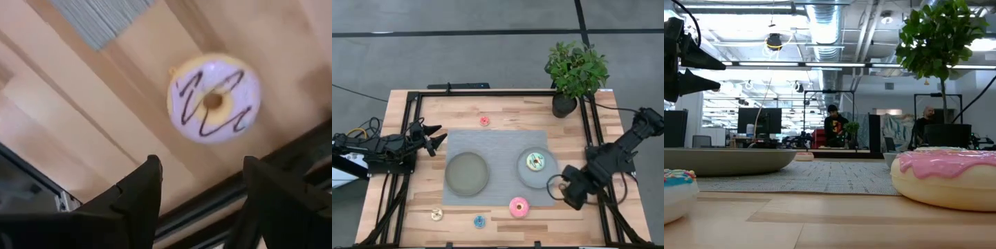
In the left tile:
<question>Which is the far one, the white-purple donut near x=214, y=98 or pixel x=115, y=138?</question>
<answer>pixel x=115, y=138</answer>
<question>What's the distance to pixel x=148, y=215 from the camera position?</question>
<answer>7.9 centimeters</answer>
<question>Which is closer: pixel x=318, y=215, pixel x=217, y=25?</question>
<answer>pixel x=318, y=215</answer>
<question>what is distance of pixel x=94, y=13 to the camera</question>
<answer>19.3 centimeters</answer>
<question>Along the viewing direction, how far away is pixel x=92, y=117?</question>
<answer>24.5 centimeters</answer>
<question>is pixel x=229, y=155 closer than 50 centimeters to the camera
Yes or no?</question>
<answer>yes</answer>
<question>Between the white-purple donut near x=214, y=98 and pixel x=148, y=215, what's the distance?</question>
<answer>14.7 centimeters</answer>
